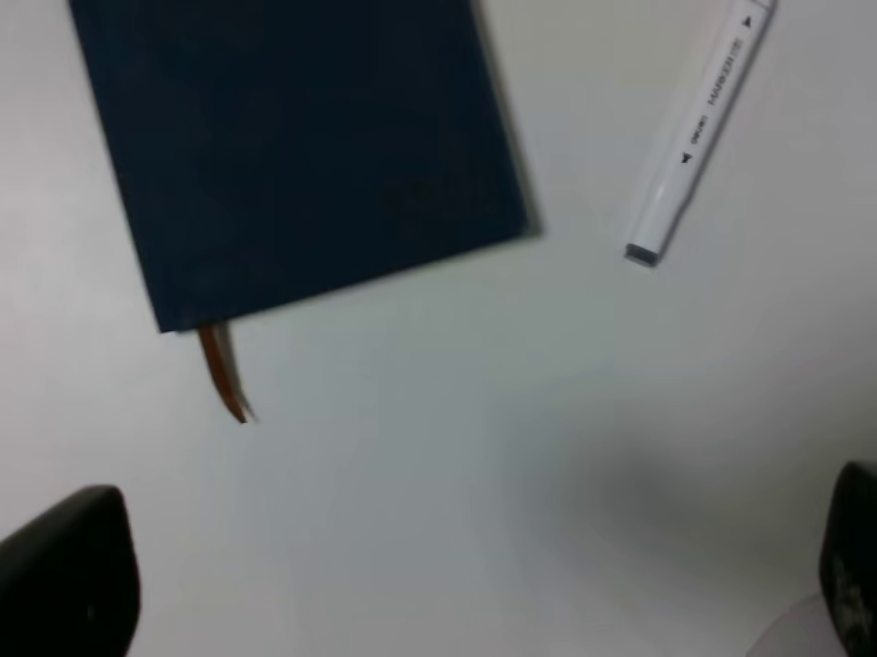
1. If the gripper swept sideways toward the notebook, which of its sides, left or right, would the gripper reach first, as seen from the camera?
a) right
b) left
a
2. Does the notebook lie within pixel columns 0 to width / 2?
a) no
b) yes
b
